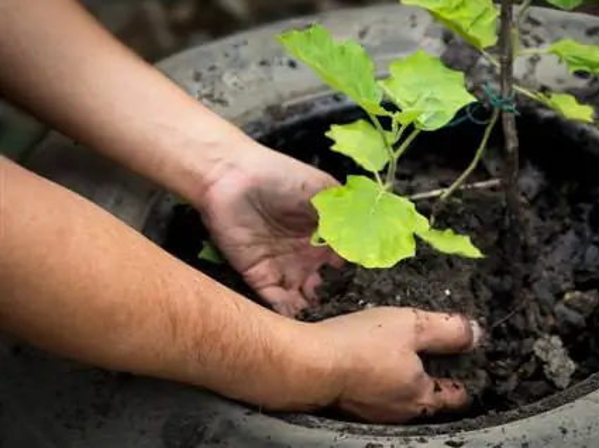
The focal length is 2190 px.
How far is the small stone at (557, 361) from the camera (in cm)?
150.1
